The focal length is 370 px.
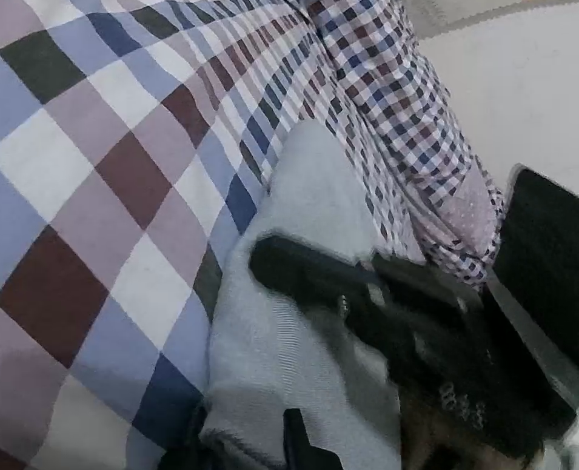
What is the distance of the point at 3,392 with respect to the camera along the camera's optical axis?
5.3 centimetres

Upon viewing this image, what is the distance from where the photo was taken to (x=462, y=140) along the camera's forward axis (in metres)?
0.94

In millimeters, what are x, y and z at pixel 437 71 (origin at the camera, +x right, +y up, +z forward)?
(514, 590, 1144)

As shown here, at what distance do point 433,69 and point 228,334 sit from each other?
1.07 m

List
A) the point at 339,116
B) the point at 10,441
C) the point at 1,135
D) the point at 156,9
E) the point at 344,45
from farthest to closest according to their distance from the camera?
1. the point at 344,45
2. the point at 339,116
3. the point at 156,9
4. the point at 1,135
5. the point at 10,441

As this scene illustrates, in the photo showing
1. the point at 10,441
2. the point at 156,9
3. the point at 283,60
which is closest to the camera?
the point at 10,441

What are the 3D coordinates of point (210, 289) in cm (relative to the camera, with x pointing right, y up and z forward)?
(-2.8, -1.9, 13.1)

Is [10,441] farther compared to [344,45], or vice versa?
[344,45]

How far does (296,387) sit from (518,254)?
112mm

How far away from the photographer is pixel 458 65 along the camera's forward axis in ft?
3.65

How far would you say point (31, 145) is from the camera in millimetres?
78

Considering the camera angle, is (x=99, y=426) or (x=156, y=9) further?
(x=156, y=9)

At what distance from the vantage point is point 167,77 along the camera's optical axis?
152mm

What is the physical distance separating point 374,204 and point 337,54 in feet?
1.27

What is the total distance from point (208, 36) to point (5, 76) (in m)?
0.18

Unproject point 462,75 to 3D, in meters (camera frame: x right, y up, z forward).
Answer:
(0.608, 0.591, 1.132)

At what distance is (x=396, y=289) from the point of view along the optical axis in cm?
15.3

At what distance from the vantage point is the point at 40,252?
73mm

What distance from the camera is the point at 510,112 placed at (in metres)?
1.18

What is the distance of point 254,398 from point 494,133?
1.47m

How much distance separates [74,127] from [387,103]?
793 mm

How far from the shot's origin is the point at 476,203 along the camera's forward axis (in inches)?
37.92

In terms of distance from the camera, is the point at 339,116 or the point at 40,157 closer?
the point at 40,157
